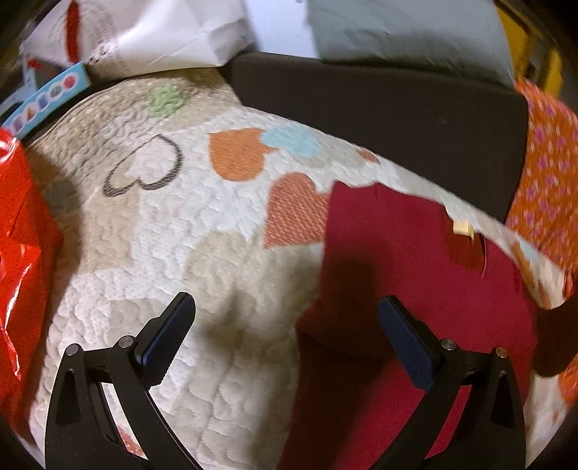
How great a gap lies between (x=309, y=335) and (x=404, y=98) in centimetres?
34.9

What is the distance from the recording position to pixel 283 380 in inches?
5.65

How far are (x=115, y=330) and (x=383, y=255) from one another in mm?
246

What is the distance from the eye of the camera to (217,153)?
0.820 ft

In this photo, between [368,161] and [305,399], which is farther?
[368,161]

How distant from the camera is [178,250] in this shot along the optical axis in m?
0.182

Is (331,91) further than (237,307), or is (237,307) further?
(331,91)

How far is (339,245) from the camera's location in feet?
0.617

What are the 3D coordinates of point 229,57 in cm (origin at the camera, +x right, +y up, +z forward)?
(-10.3, 32.8, 30.0)

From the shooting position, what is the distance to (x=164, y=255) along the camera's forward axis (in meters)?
0.176

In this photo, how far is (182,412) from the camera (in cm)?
11.2

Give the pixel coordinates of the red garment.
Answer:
(415, 260)

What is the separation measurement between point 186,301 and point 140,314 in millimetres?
89

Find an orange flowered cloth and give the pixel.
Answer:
[546,181]

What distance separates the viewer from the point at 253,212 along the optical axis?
8.46 inches

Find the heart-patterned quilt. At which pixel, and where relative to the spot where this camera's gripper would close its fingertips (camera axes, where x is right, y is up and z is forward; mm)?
(163, 235), offset (-114, 36, 55)

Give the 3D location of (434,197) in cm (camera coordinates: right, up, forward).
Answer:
(22.6, 6.0, 28.2)

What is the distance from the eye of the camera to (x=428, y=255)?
208 millimetres

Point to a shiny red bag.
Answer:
[21, 253]

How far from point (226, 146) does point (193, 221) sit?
4.64 inches

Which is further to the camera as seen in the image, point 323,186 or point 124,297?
point 323,186
